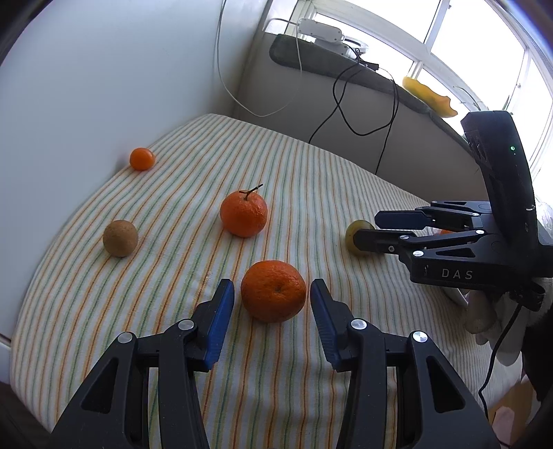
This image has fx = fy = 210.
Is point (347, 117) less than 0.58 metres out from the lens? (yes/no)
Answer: Yes.
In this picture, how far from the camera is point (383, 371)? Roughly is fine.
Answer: 5 centimetres.
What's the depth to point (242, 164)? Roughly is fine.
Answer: 24 centimetres.
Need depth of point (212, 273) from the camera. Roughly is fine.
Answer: 14 centimetres.
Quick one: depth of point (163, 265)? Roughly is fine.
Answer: 13 centimetres.
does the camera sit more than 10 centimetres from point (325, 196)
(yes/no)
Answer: Yes.
